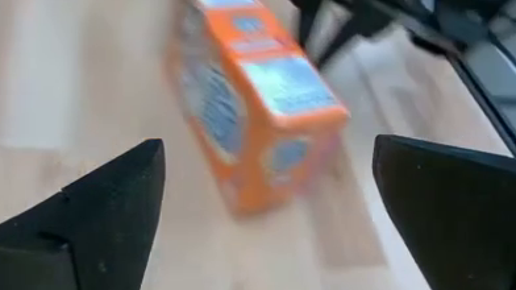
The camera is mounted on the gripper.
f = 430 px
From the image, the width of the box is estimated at 119 mm.
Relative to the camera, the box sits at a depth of 202 mm.
